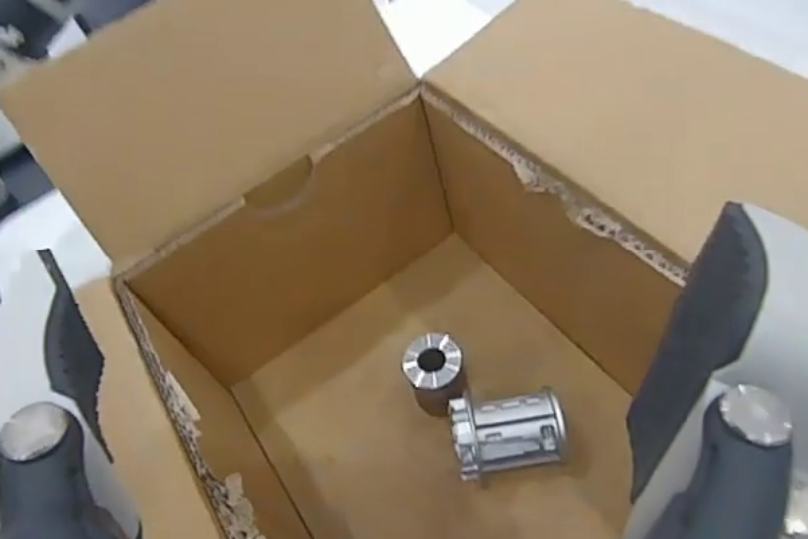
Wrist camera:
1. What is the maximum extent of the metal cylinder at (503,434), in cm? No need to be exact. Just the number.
7
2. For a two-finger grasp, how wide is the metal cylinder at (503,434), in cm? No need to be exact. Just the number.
4
